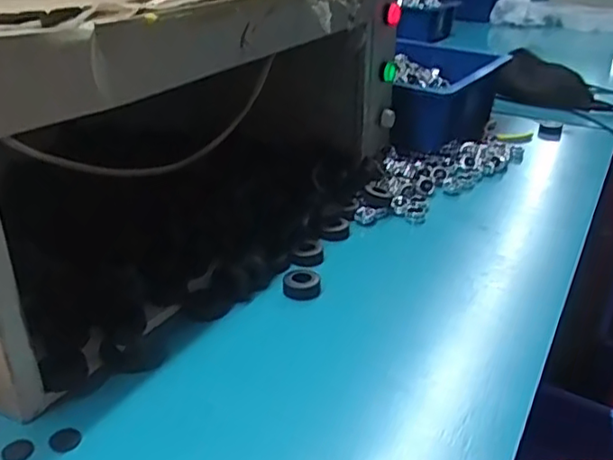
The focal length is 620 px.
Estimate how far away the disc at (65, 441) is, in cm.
45.9
